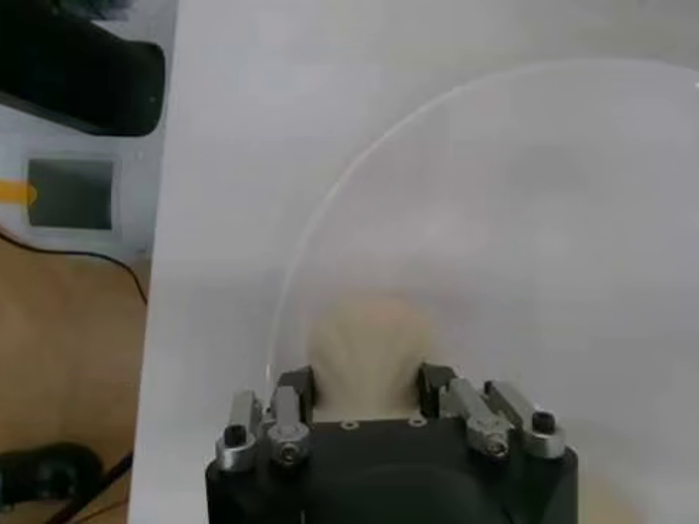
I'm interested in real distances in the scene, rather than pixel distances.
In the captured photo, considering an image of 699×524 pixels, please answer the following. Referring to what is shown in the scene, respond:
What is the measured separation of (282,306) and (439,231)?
9.1 cm

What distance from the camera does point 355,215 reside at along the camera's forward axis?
24.7cm

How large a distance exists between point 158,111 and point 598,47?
692 mm

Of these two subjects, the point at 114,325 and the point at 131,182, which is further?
the point at 114,325

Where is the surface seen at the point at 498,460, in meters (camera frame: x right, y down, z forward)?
(0.046, 0.062, 0.144)

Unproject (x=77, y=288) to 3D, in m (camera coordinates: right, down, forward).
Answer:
(-0.607, 0.059, 1.031)

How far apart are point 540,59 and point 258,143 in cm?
16.5

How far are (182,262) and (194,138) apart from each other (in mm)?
72

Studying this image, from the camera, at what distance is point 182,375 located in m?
0.257

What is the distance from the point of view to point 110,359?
3.314ft

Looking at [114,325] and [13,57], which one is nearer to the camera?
[13,57]

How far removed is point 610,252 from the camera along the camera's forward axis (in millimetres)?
242

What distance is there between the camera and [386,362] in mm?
226

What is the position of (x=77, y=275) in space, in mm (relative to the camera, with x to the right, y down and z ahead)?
(-609, 31, 1035)

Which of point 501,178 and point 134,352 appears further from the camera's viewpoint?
point 134,352

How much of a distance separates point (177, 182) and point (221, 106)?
5.2cm

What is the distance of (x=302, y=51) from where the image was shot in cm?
27.3

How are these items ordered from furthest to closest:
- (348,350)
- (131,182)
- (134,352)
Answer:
(134,352), (131,182), (348,350)

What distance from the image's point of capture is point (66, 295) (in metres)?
1.032

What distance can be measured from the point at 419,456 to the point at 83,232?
0.797m

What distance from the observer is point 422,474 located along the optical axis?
134 mm

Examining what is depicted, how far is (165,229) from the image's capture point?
266mm

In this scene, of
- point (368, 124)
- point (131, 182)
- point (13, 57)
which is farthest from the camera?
point (131, 182)
